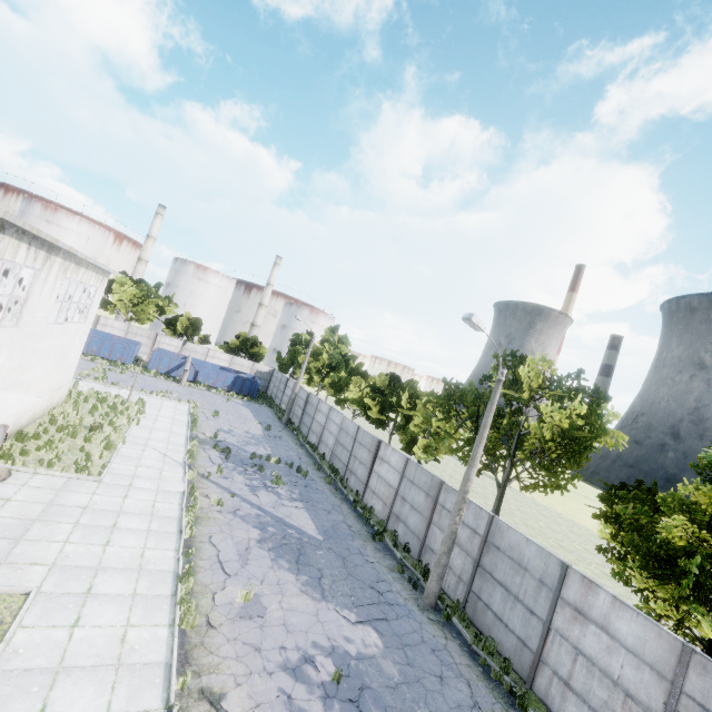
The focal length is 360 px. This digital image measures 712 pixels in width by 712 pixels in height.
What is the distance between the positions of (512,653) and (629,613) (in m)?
4.04

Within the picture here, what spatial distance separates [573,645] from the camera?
9805 millimetres

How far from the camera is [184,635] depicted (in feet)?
27.5

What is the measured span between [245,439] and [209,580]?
1517 centimetres

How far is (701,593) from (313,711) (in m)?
9.49

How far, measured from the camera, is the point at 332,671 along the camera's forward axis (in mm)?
8719

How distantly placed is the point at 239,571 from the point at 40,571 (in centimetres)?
502

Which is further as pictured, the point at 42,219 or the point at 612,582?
the point at 42,219

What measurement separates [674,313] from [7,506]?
104m

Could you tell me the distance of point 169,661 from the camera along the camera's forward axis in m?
7.65

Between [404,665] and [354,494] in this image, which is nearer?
[404,665]

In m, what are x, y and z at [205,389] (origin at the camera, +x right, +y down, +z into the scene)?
(-16.12, 3.63, 38.06)

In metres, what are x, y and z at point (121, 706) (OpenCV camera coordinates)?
(-4.28, 6.42, 6.51)

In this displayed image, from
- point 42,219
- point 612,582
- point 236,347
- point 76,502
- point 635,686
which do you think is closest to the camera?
point 635,686

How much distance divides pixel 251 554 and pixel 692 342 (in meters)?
93.4

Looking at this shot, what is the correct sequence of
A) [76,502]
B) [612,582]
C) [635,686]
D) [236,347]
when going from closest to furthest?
[635,686], [76,502], [612,582], [236,347]

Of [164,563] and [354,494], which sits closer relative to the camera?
[164,563]

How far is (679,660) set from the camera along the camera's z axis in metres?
8.01

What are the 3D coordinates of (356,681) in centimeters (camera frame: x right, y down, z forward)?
(1, 788, 862)

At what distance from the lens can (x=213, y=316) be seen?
74.6 meters

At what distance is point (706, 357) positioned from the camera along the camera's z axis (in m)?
69.1

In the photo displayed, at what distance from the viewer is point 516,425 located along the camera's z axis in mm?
20219

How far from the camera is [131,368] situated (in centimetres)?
3553
